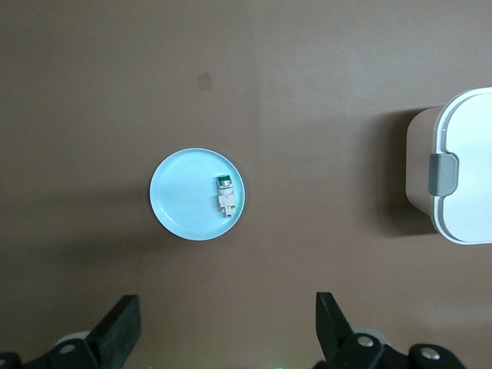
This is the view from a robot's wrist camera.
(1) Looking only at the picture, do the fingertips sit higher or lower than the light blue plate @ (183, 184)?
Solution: The fingertips are lower in the picture.
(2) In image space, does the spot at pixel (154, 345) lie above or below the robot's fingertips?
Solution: The spot at pixel (154, 345) appears below the robot's fingertips in the picture.
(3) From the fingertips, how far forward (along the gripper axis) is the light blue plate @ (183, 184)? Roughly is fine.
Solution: 43 cm ahead.
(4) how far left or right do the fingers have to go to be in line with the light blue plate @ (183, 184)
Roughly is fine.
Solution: It comes to 12 cm to the left.
